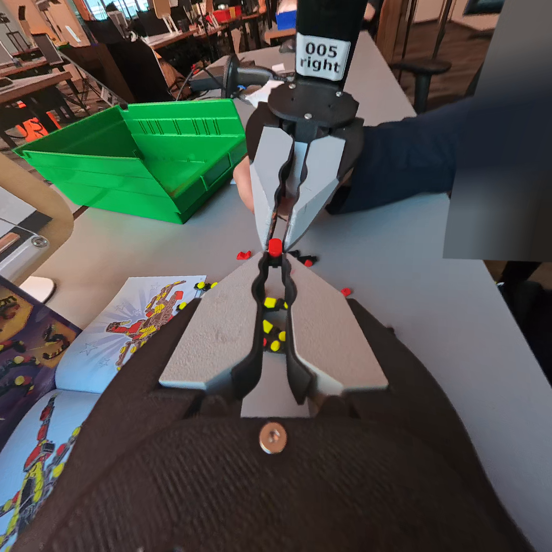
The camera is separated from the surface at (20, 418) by one hundred seventy-nine millimetres.
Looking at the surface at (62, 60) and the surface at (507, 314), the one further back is the surface at (62, 60).
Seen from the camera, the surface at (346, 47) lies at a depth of one hundred sixty-seven millimetres.
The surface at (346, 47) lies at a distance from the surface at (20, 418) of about three hundred seventy millimetres.
